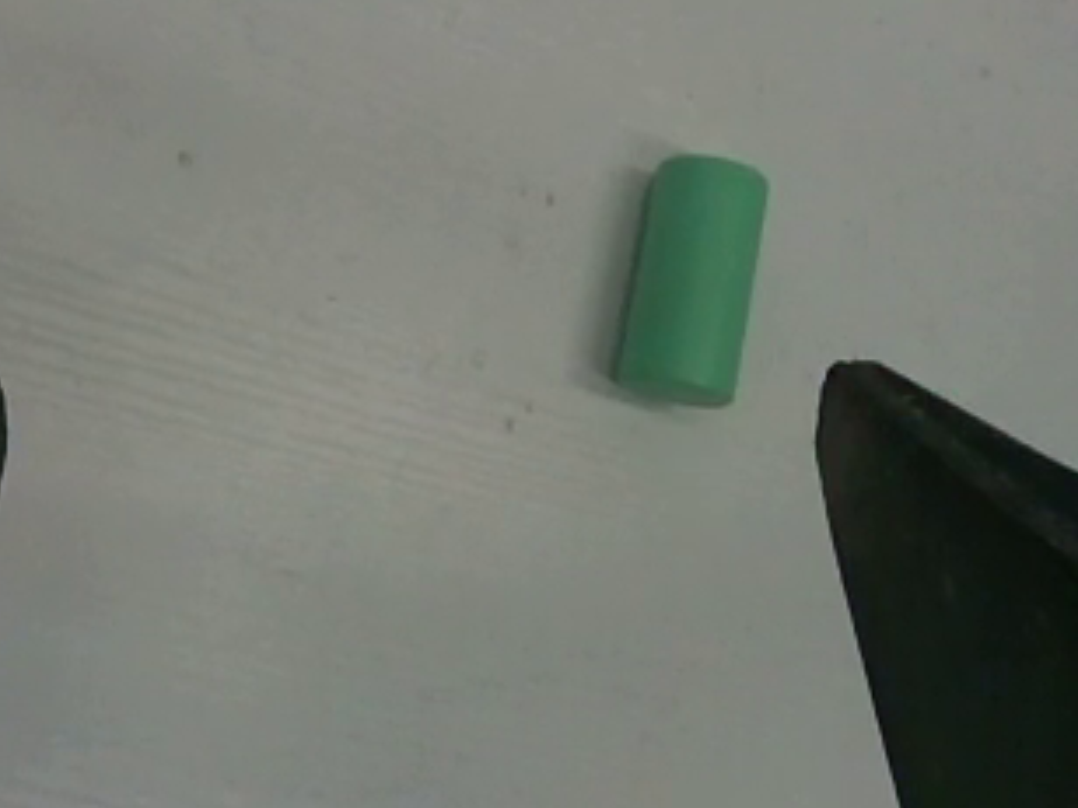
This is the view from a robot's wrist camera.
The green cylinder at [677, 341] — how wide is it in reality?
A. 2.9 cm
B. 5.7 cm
A.
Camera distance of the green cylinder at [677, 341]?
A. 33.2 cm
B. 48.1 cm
A.
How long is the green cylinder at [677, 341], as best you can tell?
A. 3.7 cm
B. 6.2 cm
B.
